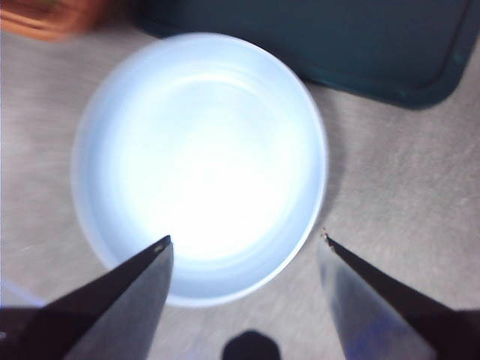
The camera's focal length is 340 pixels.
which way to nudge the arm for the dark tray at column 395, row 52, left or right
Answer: right
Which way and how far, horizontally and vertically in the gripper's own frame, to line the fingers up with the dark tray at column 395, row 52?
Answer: 10 cm to the right and 7 cm up
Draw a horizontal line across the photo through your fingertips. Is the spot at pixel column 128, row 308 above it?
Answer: no
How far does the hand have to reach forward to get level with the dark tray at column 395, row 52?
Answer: 15 cm
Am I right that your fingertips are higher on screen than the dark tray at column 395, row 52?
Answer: no
